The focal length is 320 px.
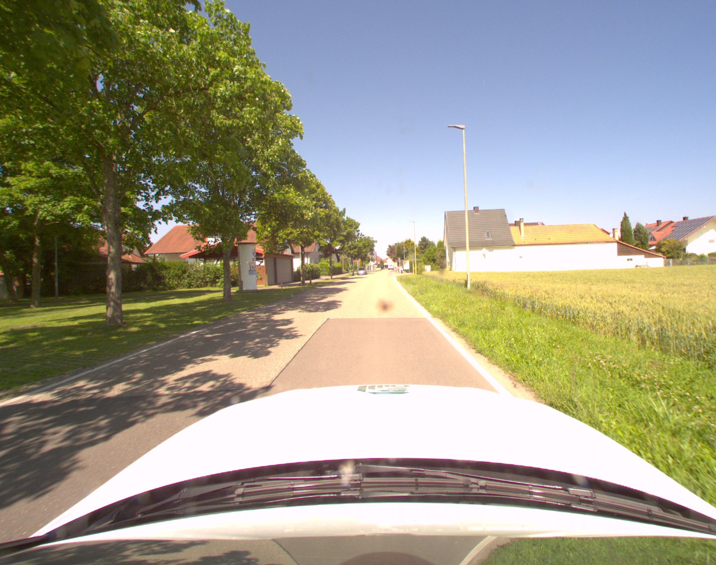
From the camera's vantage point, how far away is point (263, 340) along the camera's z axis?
718 centimetres

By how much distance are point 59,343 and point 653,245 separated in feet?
287

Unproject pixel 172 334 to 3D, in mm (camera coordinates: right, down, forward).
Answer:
(-4669, 1291, 8561)

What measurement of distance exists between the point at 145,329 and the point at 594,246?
53384 millimetres

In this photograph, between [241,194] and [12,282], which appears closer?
[241,194]

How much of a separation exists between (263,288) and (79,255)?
1392 cm

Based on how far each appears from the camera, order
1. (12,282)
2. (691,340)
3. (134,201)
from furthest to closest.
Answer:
(12,282)
(134,201)
(691,340)

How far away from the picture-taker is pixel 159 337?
8299 mm

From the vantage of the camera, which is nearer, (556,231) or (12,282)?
(12,282)

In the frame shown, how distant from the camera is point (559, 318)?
7141 mm

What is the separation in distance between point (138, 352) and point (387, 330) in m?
5.09

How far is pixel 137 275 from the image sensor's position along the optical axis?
89.6 feet

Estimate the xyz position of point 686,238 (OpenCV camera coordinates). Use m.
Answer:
(60.36, -7.95, 54.11)

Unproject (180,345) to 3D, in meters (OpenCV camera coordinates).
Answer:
(-3.64, 1.28, 7.00)

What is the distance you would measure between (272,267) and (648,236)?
206 ft

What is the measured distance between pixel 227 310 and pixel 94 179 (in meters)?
5.76

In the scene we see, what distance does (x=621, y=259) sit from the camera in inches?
1707

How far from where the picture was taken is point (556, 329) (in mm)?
6403

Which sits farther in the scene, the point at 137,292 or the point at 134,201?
the point at 137,292

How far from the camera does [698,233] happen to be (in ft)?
181

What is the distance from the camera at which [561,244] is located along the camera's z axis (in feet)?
146

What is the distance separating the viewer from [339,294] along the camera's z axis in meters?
17.7

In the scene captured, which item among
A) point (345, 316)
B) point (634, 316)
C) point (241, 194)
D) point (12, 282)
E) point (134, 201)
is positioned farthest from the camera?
point (12, 282)
